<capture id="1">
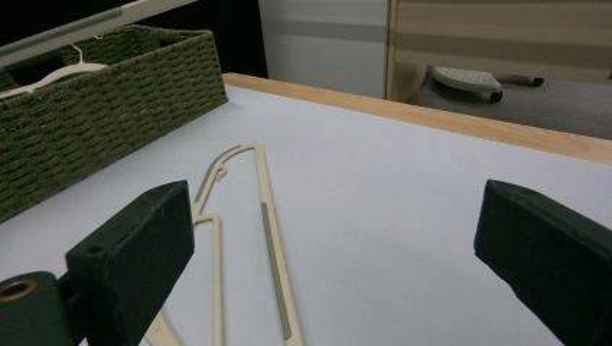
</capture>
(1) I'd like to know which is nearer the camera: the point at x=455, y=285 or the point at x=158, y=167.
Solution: The point at x=455, y=285.
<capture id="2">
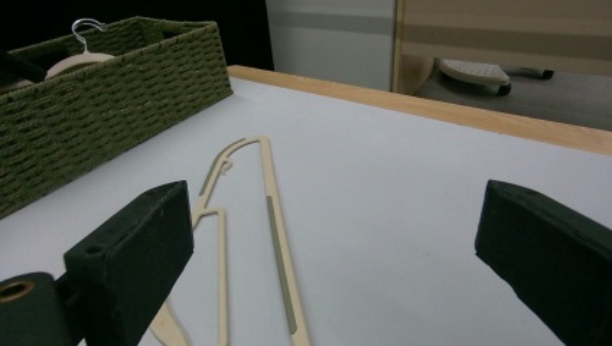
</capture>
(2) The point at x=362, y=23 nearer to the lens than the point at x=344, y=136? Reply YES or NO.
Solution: NO.
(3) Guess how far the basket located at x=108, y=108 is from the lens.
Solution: 41.5 centimetres.
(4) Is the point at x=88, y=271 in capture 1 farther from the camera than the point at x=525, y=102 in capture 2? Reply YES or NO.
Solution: NO.
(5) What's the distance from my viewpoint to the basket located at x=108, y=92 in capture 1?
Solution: 41.3 centimetres.
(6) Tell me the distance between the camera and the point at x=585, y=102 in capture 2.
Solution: 154.2 centimetres.
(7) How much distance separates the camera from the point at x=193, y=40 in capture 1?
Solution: 48.6 centimetres.
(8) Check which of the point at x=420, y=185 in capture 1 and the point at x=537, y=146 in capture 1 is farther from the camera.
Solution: The point at x=537, y=146 in capture 1.
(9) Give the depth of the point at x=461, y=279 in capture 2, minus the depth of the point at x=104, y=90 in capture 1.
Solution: -16.6 centimetres.
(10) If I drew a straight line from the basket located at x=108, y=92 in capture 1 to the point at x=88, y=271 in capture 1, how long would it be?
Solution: 43.6 centimetres.
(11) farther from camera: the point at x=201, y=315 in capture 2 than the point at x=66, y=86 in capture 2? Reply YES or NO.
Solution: NO.
